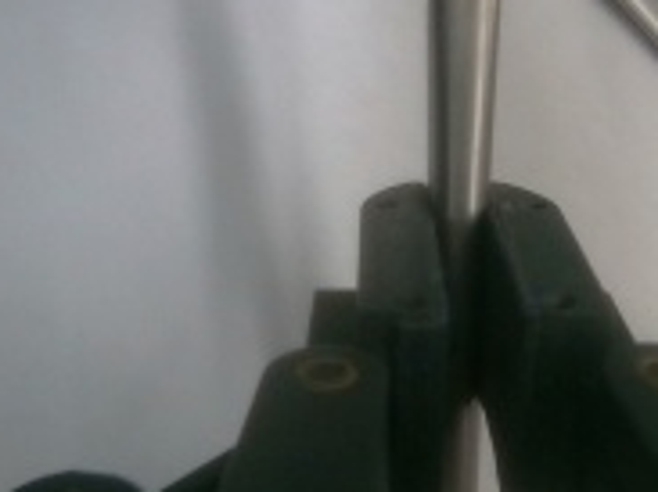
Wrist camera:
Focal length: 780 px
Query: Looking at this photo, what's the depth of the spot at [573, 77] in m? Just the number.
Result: 0.164
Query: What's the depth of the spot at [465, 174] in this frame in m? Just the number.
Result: 0.086
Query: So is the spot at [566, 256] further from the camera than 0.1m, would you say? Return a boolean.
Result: false
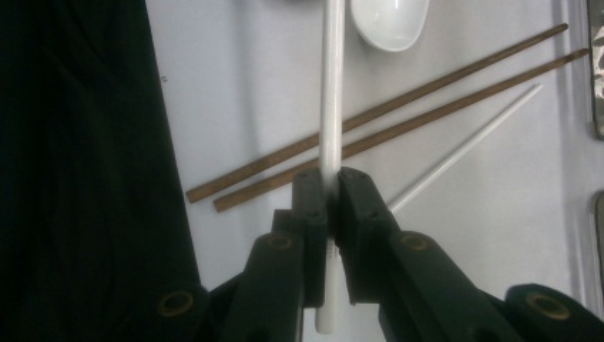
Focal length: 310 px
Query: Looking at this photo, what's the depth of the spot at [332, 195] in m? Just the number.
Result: 0.090
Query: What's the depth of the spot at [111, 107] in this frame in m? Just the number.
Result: 0.184
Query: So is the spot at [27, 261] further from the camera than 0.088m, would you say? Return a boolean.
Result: true
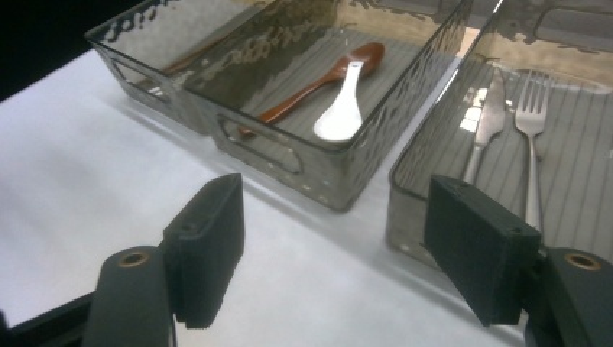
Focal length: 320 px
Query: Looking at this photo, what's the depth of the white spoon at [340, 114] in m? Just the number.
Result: 0.295
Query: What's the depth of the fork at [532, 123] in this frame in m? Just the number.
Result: 0.279
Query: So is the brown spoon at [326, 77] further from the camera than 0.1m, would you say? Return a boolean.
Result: true
